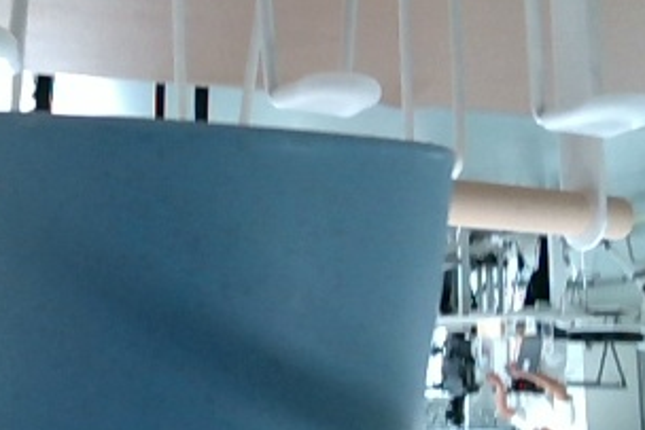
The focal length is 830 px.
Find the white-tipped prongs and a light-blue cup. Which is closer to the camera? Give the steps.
White-tipped prongs: at (329, 92), depth ≈ 17.7 cm
Light-blue cup: at (155, 397), depth ≈ 8.8 cm
Comparison: 8.8 < 17.7
Closer: light-blue cup
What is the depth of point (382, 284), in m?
0.097
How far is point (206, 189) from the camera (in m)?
0.087
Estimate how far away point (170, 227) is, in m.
0.087
